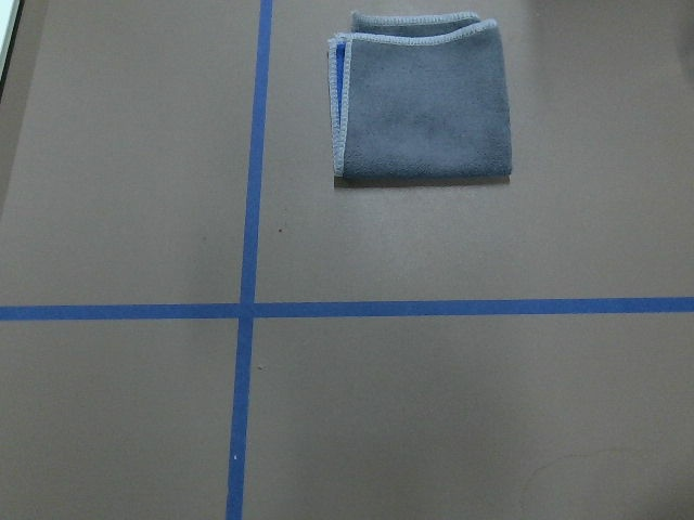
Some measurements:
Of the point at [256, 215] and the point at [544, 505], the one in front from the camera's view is the point at [544, 505].
